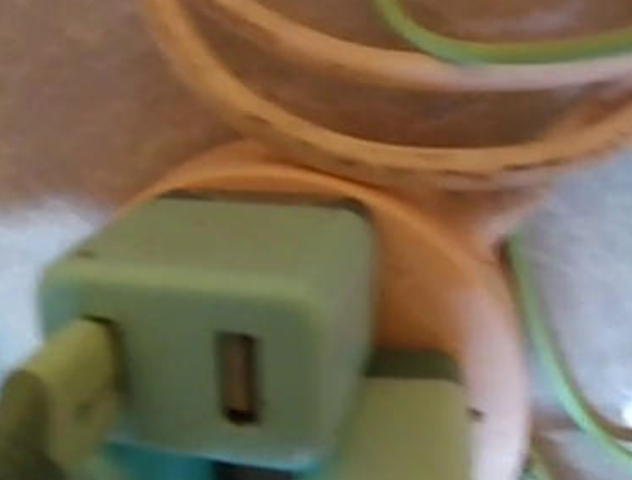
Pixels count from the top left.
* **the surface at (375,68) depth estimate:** 13 cm
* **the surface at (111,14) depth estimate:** 15 cm
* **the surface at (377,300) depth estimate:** 12 cm
